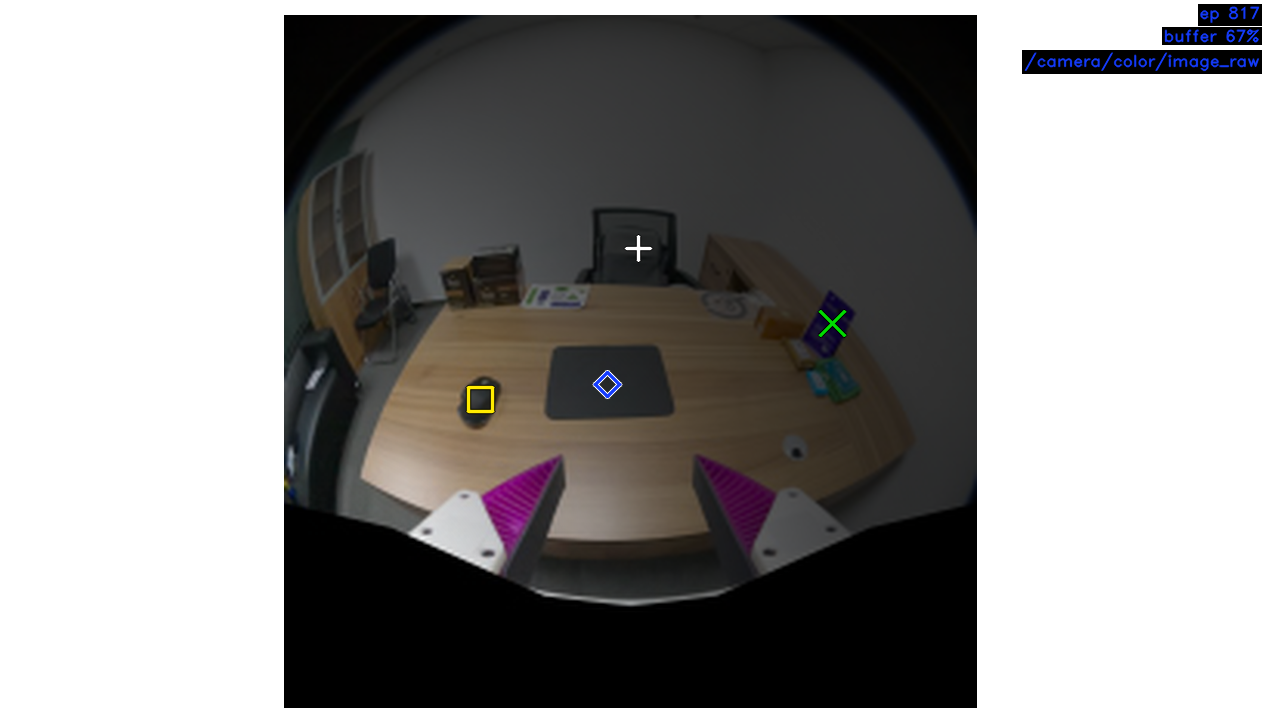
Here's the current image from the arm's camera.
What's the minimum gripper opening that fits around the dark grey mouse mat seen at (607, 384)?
It measures about 0.252 m.
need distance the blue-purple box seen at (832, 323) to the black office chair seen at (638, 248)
0.884 m or so.
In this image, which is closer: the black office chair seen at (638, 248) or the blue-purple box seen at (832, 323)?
The blue-purple box, by the look of it.
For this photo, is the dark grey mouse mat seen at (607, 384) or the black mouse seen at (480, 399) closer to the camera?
The black mouse is nearer the lens.
